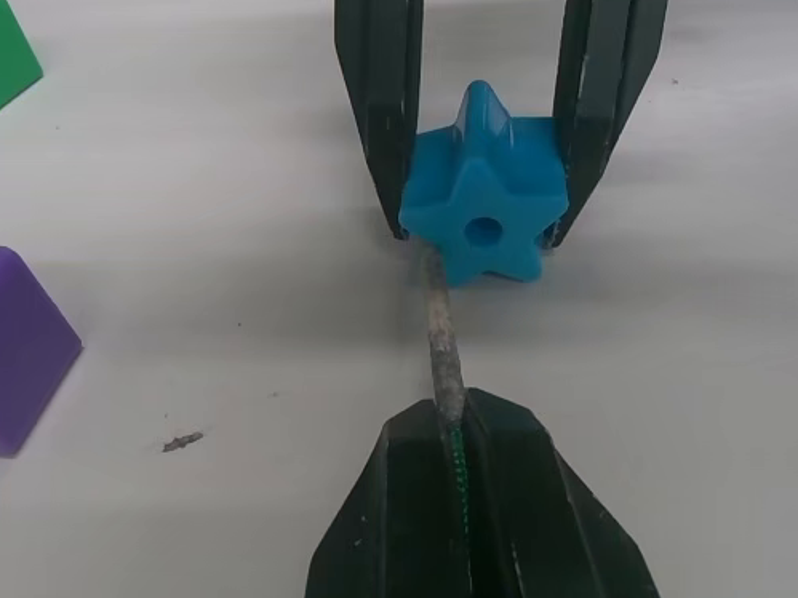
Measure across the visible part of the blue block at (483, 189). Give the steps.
Actual span ≈ 3.2 cm
Endpoints: (413, 161), (557, 219)
Span in pixels = √((557 − 413)² + (219 − 161)²) = 155 px
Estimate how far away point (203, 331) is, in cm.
13.5
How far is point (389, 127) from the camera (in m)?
0.125
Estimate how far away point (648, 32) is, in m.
0.117
